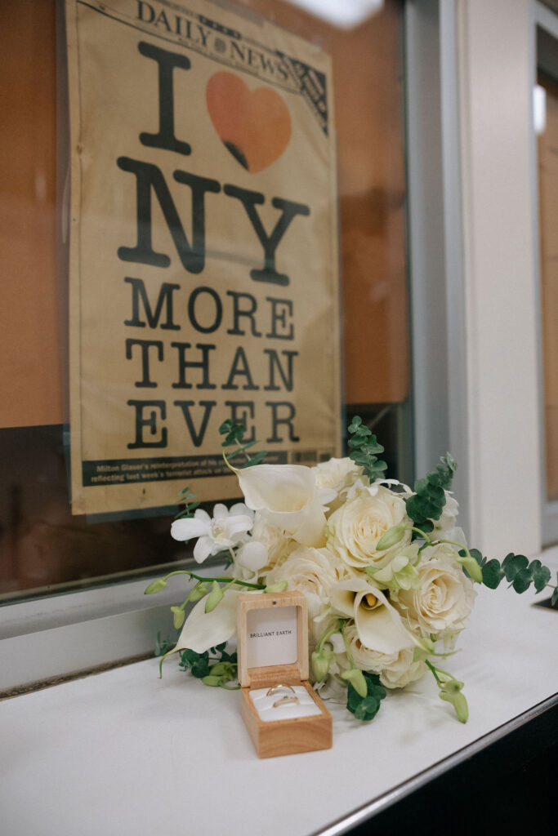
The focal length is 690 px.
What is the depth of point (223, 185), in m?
0.880
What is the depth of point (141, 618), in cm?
76.2
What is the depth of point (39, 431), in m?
0.730
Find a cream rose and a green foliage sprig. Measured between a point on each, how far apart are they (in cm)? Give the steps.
Cream rose: at (439, 594), depth ≈ 61.6 cm
Green foliage sprig: at (430, 494), depth ≈ 61.3 cm
Difference across the image ≈ 9.0 cm
Depth difference = 61.6 − 61.3 = 0.3 cm
Total distance = √(difference across the image² + depth difference²) = √(9.0² + 0.3²) = 9.0 cm
